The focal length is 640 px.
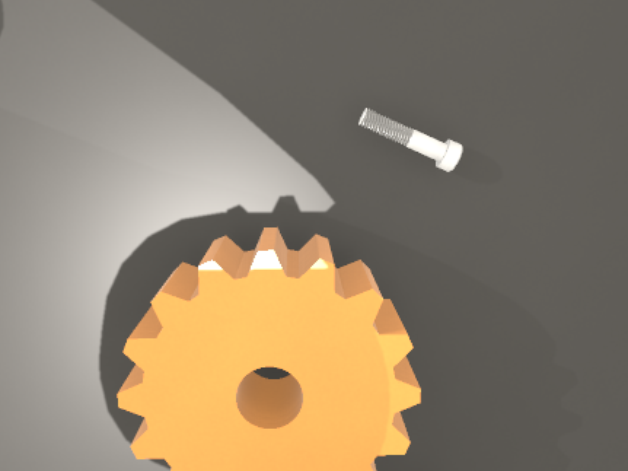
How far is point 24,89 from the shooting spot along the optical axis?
0.438 feet

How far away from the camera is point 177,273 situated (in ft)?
0.435

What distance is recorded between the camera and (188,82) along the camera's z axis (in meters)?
0.134

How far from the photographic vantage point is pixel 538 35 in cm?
13.5

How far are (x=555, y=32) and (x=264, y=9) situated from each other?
0.198 feet

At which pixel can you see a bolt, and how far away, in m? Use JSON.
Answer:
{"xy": [414, 139], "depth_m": 0.133}

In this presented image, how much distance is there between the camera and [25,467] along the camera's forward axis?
15.0 centimetres

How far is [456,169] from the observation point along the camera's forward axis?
0.458ft

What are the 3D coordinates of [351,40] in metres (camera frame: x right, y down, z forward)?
(0.008, -0.040, 0.134)

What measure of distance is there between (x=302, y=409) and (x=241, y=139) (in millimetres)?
58

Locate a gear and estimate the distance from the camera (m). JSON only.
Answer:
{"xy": [270, 419], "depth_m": 0.129}

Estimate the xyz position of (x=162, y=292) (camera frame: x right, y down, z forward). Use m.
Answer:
(-0.028, 0.011, 0.119)

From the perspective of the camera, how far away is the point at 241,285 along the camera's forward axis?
0.389 feet

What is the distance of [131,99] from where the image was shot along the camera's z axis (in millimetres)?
135
